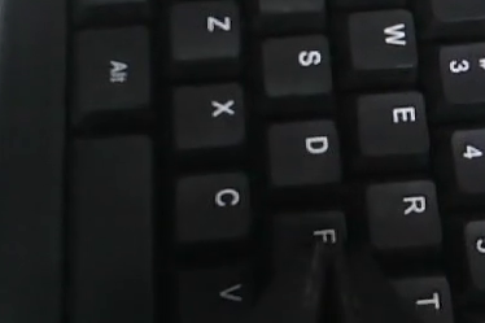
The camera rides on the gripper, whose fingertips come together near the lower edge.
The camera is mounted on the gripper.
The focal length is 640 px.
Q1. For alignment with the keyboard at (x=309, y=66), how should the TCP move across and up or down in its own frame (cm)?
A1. 0.3 to the left / 4.1 up

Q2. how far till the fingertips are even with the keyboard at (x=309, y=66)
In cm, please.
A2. 3.2

